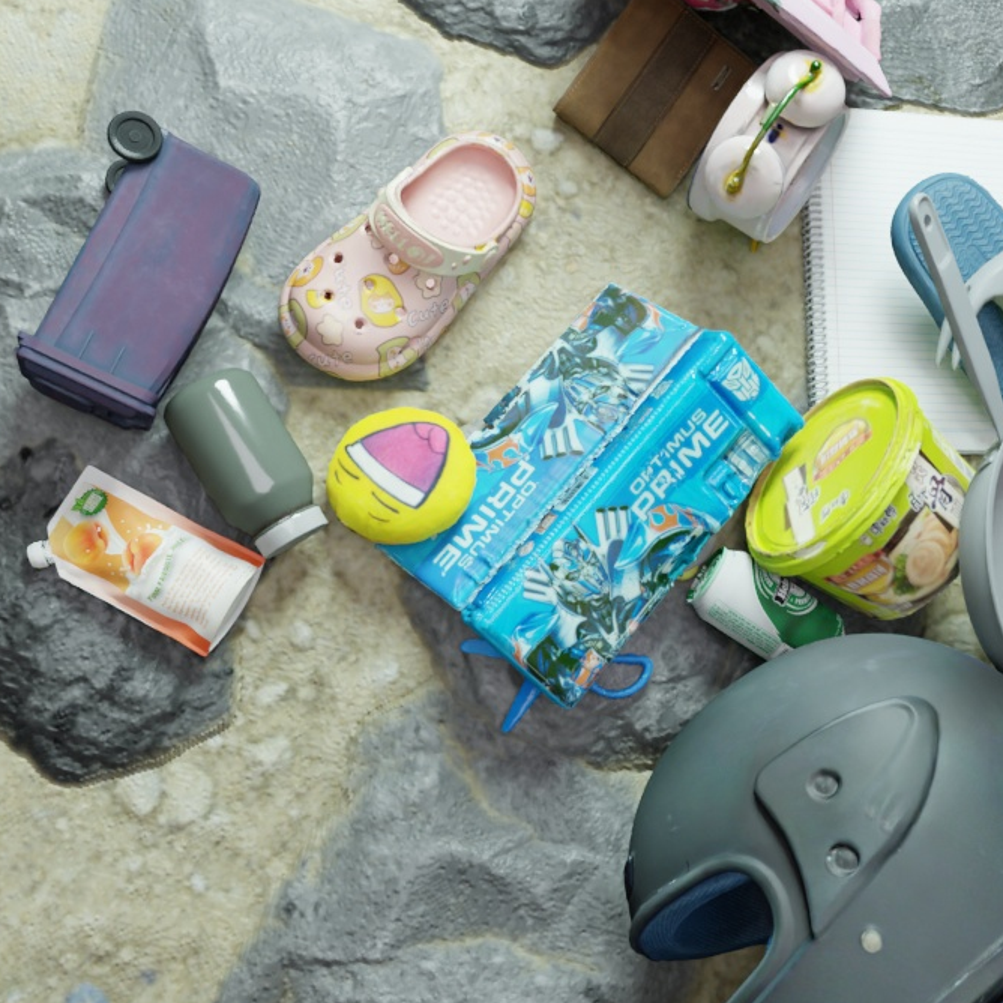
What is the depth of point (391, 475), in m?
0.83
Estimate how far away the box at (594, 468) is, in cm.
86.2
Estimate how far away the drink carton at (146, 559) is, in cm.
82.5
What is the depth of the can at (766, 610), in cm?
90.1
